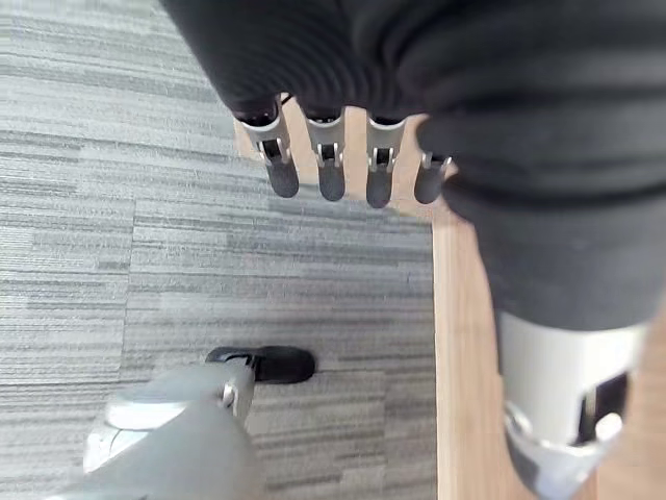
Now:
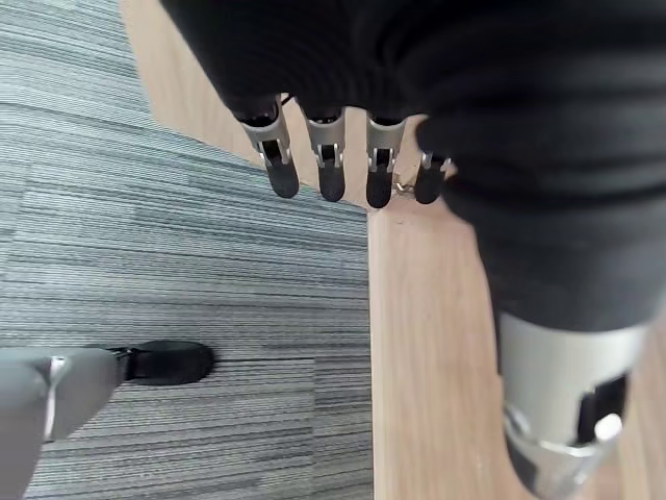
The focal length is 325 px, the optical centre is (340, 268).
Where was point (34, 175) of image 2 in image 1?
[140, 210]
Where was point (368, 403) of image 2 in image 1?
[432, 409]
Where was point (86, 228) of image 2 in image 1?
[188, 257]
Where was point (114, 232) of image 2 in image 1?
[212, 260]
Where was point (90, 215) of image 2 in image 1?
[190, 244]
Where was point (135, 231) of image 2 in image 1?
[229, 258]
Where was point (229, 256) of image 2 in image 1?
[308, 276]
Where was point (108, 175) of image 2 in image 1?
[202, 206]
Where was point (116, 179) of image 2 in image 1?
[208, 209]
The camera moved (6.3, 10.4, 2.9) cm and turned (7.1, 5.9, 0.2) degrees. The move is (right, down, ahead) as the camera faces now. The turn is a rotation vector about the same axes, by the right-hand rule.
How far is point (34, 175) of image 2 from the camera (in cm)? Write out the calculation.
Match in image 1: (140, 210)
Lens distortion: small
Without the rotation = (140, 210) rotated by (-7.1, -5.9, -0.2) degrees = (94, 249)
Parallax in y = 249 - 175 = 74 px
Pixels from centre = 249 - 268 = -19 px
Depth = (focal length * move down - pixels from centre * move ahead) / parallax = (325 * 10.4 - (-19) * 2.9) / 74 = (3380 - (-55.1)) / 74 = 3435.1 / 74 = 46.4 cm
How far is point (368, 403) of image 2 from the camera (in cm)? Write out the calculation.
Match in image 1: (432, 409)
Lens distortion: small
Without the rotation = (432, 409) rotated by (-7.1, -5.9, -0.2) degrees = (402, 455)
Parallax in y = 455 - 403 = 52 px
Pixels from centre = 455 - 268 = 187 px
Depth = (focal length * move down - pixels from centre * move ahead) / parallax = (325 * 10.4 - 187 * 2.9) / 52 = (3380 - 542.3) / 52 = 2837.7 / 52 = 54.6 cm
